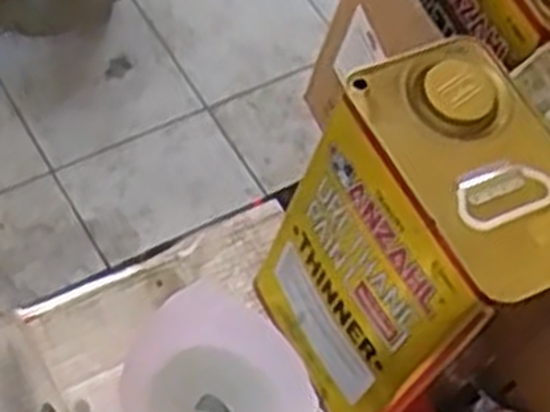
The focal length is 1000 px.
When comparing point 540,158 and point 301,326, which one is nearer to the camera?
point 540,158

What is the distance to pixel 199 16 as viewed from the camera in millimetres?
1865

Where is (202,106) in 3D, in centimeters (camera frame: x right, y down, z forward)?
(-12.7, -17.1, 174.2)

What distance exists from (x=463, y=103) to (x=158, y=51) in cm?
122.0

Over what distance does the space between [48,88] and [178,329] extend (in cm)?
114.9

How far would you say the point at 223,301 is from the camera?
60.2 centimetres

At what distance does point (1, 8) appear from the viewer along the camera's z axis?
1467mm

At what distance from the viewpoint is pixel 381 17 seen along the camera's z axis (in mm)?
775

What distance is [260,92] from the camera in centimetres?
178.6

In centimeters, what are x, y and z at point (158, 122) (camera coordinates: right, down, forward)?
(-19.9, -14.2, 170.8)

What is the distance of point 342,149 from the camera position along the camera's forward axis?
0.626m

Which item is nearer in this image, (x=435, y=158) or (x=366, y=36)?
(x=435, y=158)

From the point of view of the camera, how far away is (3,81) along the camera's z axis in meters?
1.638

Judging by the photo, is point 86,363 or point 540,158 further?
point 86,363

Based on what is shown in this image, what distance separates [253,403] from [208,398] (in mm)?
30

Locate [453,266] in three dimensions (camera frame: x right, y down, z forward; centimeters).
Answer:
(9.7, 3.4, 57.0)

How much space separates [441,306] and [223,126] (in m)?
1.168

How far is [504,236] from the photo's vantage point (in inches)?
22.95

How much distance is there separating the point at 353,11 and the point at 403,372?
290mm

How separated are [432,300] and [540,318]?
118 millimetres

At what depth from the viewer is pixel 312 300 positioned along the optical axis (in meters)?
0.736
